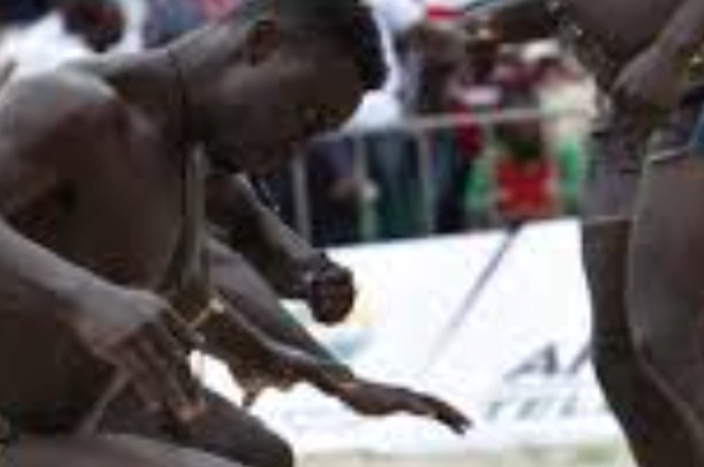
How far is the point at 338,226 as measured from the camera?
13.4 metres

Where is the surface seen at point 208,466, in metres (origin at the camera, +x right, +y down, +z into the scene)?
(-0.23, 0.37, 4.98)

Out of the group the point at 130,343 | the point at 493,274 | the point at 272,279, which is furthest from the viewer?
the point at 493,274

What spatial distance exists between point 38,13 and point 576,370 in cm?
382

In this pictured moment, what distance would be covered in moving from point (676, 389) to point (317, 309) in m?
1.10

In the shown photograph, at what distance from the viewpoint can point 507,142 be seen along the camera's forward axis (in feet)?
42.9

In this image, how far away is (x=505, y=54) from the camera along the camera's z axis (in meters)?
13.1

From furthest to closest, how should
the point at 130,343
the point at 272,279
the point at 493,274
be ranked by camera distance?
the point at 493,274
the point at 272,279
the point at 130,343

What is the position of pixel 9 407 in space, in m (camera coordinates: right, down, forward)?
(-0.55, 0.28, 5.10)

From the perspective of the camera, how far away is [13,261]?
4706mm

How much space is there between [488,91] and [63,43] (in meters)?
1.92

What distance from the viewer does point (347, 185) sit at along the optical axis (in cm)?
1327

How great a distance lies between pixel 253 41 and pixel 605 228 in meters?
1.91

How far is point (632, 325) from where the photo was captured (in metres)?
6.63

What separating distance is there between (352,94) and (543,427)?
6.92 metres

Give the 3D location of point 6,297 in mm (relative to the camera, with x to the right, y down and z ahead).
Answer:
(-521, 96, 4744)

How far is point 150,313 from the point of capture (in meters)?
4.52

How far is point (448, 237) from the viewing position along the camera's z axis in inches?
500

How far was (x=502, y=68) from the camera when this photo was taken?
13348 millimetres

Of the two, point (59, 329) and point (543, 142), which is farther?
point (543, 142)

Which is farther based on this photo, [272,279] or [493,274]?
[493,274]

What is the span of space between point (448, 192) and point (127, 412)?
7.29m

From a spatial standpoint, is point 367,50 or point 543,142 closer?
point 367,50
